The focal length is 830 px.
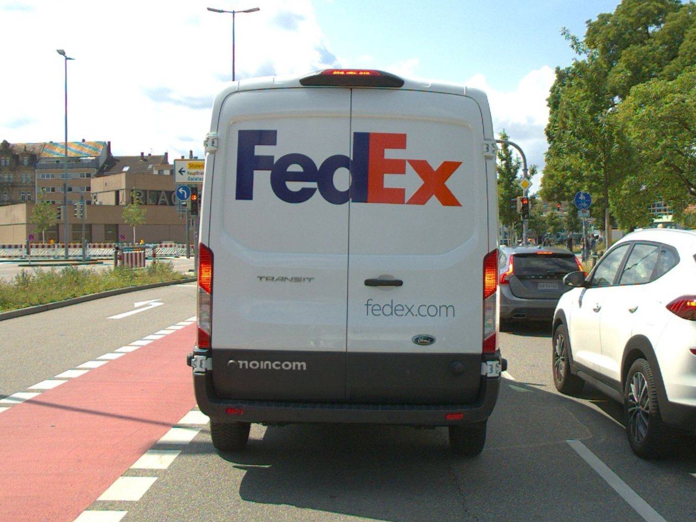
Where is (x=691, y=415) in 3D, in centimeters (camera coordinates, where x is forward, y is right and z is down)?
(544, 226, 97)

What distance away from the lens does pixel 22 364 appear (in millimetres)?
10150

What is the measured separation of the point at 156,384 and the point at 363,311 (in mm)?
4378

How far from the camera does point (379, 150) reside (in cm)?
522

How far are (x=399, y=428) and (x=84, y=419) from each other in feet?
10.9

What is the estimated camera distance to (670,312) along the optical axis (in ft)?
18.9

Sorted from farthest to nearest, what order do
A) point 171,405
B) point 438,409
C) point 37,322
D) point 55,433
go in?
point 37,322 > point 171,405 > point 55,433 > point 438,409

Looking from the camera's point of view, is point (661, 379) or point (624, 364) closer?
point (661, 379)

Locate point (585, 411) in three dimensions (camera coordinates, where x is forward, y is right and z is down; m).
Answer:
(7.74, 2.22, 1.34)

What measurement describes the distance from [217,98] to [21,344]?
316 inches

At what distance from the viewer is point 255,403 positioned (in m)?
5.08

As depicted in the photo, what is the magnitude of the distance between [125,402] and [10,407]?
101cm

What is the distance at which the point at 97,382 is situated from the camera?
8.98 m

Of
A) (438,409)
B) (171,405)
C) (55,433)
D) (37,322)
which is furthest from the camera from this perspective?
(37,322)

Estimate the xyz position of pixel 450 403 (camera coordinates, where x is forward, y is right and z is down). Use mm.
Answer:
(5060, 622, 827)

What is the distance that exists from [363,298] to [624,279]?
3.03m

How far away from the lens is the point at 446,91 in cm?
528

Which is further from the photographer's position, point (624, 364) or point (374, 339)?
point (624, 364)

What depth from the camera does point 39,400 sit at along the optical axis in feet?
26.3

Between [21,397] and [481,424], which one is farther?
[21,397]

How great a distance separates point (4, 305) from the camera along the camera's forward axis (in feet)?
54.0

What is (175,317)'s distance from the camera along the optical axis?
53.6ft

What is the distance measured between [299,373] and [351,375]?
1.05 ft
